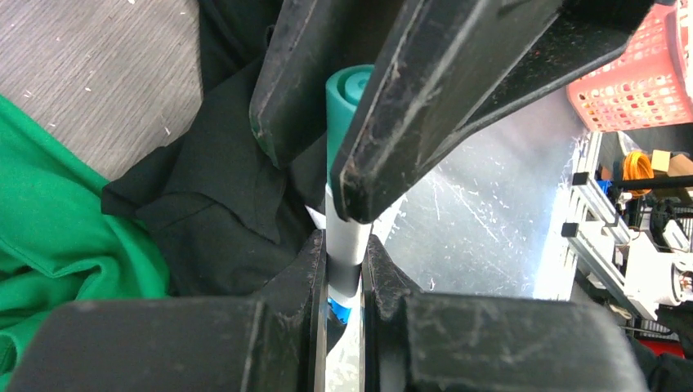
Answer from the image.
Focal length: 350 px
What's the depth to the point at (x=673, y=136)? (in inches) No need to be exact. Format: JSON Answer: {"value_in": 157}
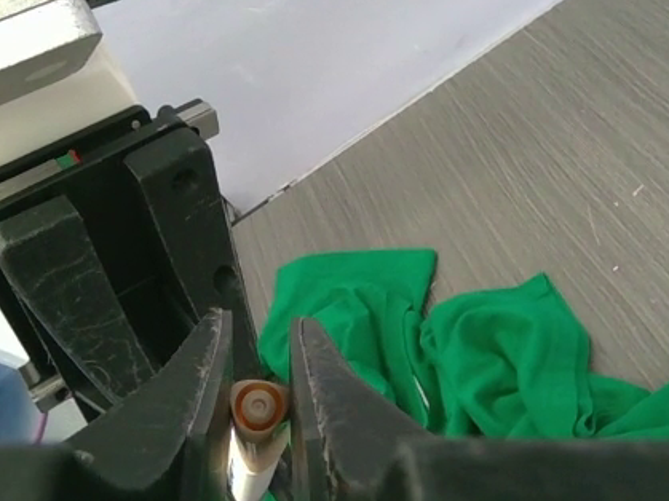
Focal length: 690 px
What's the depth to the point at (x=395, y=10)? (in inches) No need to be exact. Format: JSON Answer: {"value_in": 28}
